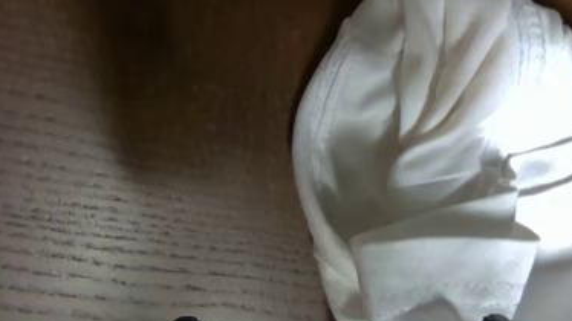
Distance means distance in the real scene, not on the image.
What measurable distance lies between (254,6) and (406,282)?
0.297ft

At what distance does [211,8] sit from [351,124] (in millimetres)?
52

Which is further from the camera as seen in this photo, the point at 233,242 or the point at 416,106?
the point at 233,242

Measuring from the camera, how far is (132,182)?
154 millimetres

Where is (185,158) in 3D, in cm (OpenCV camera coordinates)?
(-3.0, -0.1, 15.5)

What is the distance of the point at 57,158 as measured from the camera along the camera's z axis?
0.486 feet

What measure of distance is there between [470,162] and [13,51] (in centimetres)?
13.0

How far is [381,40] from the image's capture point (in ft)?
0.470

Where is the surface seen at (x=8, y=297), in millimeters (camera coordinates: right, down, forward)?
(-82, 41, 156)

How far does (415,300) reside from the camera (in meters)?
0.137

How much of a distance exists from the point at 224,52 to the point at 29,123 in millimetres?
56

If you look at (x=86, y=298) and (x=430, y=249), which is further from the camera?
(x=86, y=298)

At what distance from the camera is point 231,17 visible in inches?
5.81

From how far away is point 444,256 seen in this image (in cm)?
13.7

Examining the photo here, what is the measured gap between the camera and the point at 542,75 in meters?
0.138

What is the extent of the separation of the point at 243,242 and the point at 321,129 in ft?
0.154

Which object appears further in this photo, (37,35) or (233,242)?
(233,242)

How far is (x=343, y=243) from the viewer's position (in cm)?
15.1

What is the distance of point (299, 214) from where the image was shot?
0.168m

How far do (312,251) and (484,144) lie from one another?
68 millimetres

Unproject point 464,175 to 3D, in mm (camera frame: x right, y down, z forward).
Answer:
(54, 4, 144)
